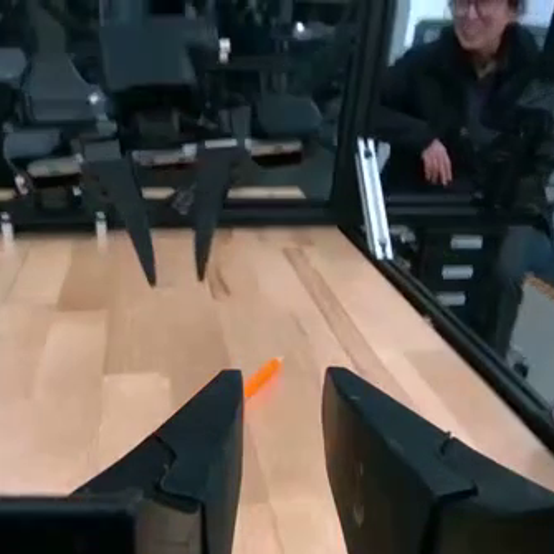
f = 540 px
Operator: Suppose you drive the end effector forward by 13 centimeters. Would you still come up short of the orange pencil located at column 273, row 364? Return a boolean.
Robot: True
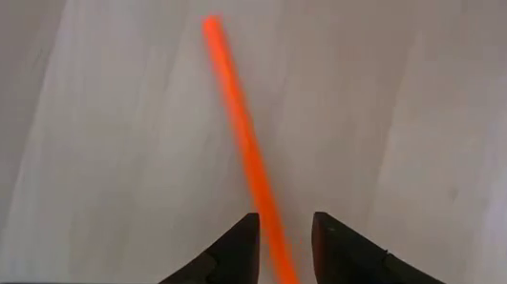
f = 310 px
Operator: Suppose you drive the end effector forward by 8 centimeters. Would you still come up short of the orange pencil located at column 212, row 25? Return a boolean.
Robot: False
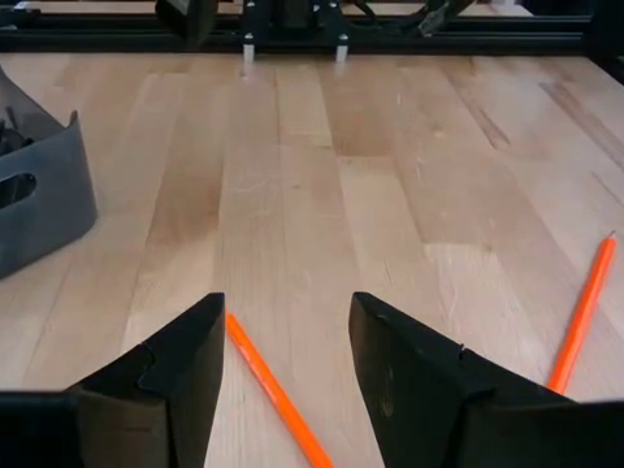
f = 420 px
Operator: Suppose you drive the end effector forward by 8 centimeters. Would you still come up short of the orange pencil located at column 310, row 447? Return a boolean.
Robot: False
